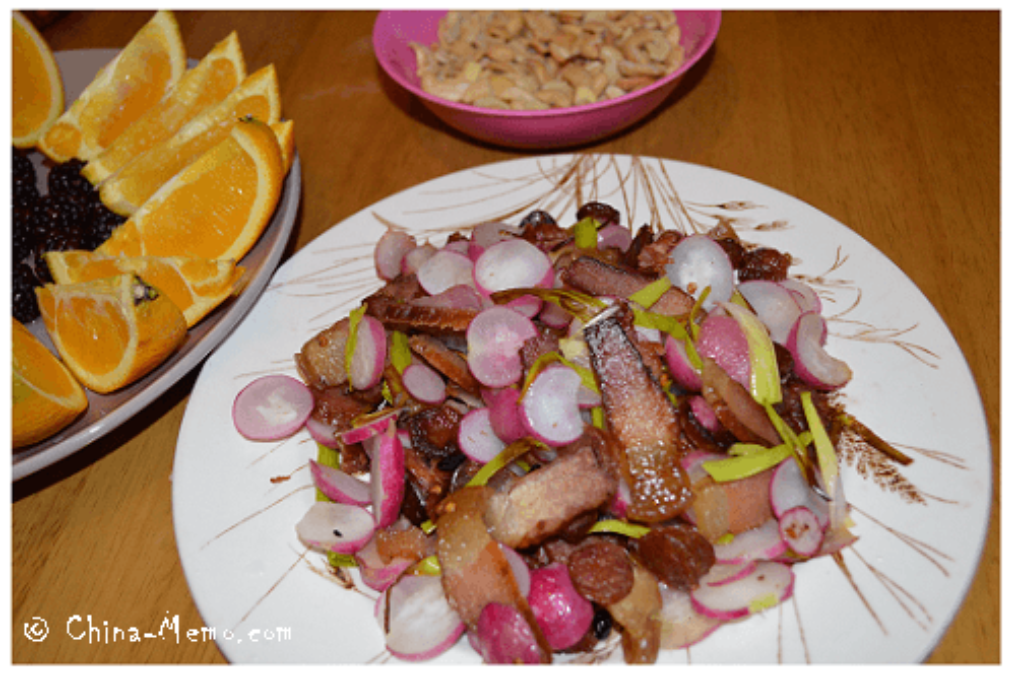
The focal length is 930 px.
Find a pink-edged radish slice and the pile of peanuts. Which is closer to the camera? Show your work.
Pink-edged radish slice: pixel (746, 593), depth ≈ 26.2 cm
Pile of peanuts: pixel (547, 55), depth ≈ 43.7 cm
Depths: 26.2 < 43.7
Closer to the camera: pink-edged radish slice
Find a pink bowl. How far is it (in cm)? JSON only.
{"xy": [529, 120], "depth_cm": 38.3}
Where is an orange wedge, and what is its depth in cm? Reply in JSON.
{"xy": [157, 273], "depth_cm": 33.4}
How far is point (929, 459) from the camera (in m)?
0.282
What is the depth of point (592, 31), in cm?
43.3
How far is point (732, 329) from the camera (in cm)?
29.2
